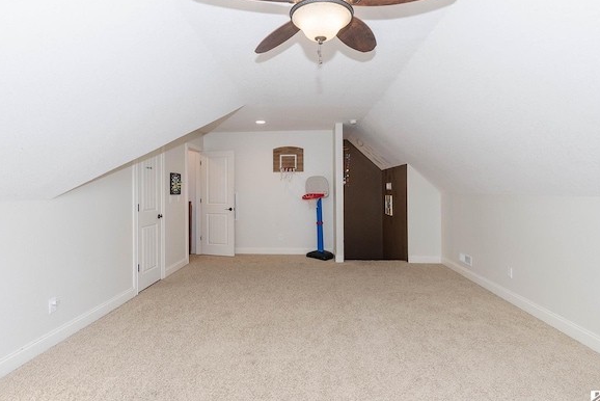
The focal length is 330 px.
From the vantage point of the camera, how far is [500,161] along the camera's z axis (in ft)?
11.0

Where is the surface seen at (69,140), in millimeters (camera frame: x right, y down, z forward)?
(-1629, -421, 2276)

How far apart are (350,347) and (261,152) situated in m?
4.58

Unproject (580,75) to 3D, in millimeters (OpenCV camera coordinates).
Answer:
(1581, -708, 1917)

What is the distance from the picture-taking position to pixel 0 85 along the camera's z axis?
61.1 inches

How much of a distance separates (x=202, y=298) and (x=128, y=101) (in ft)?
7.99

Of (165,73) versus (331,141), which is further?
(331,141)

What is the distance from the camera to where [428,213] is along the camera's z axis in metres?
5.91

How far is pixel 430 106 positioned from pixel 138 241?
372 cm

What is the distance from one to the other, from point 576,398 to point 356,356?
4.39 feet

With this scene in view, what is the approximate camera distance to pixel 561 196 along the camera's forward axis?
3.12 metres

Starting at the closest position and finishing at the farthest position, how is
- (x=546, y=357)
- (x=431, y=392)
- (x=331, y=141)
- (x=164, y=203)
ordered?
(x=431, y=392)
(x=546, y=357)
(x=164, y=203)
(x=331, y=141)

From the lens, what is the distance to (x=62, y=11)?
4.91ft

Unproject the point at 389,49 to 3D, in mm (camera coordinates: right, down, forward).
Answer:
(746, -1263, 2774)

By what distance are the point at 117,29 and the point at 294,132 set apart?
4.84 m

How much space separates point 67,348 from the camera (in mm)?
2676

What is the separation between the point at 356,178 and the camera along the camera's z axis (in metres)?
7.64

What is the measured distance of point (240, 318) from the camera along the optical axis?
11.0ft

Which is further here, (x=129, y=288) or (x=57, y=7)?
(x=129, y=288)

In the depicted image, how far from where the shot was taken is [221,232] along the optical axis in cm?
640

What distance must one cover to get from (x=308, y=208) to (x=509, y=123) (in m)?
4.23

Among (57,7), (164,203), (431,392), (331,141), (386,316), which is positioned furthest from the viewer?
(331,141)
